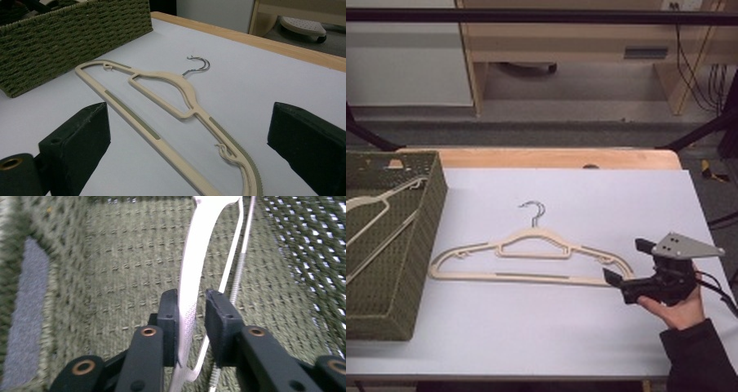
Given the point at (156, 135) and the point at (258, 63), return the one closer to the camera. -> point at (156, 135)
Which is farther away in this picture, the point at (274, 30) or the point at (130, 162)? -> point at (274, 30)
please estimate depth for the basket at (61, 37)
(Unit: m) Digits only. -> 0.358
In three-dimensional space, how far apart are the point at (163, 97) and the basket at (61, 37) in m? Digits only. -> 0.248
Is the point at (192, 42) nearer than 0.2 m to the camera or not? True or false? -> False
